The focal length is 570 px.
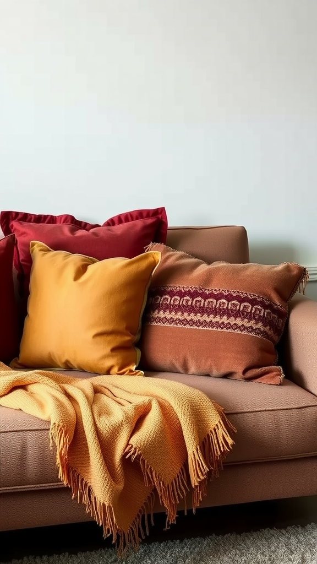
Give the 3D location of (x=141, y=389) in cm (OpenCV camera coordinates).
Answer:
(-5, 29, 153)

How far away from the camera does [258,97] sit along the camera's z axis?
2426 mm

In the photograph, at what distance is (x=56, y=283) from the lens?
177 centimetres

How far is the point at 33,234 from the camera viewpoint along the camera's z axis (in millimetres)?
1978

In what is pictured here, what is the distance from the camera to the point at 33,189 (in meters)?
2.30

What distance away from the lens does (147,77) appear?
2.33 metres

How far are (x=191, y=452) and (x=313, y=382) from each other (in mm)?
468

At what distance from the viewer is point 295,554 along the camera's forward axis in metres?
1.49

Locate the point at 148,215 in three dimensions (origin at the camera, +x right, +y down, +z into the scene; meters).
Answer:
(-0.04, -0.25, 2.12)

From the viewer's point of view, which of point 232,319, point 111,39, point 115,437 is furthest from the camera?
point 111,39

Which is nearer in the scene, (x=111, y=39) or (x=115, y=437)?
(x=115, y=437)

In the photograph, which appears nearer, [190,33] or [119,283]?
[119,283]

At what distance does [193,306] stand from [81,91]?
1081 mm

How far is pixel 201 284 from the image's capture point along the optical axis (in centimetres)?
180

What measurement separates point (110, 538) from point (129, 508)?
0.97 feet

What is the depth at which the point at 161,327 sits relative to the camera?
1.78 meters

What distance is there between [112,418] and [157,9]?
67.6 inches

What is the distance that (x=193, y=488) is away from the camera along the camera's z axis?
141 centimetres

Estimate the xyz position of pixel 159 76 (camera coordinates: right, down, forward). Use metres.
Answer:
(0.00, -0.85, 2.34)

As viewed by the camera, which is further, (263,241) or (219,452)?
(263,241)

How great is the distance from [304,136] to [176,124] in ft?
1.90

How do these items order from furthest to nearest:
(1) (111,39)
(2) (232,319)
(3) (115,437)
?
1. (1) (111,39)
2. (2) (232,319)
3. (3) (115,437)

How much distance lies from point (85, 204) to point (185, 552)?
139 centimetres
